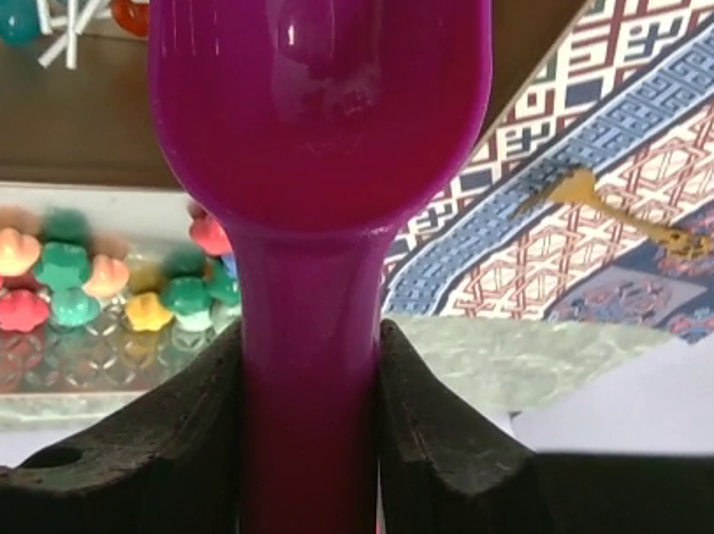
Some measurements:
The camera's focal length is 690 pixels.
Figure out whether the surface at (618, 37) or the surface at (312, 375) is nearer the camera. surface at (312, 375)
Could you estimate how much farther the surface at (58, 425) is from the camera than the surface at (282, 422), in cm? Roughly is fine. 40
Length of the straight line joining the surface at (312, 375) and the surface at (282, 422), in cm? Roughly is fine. 1
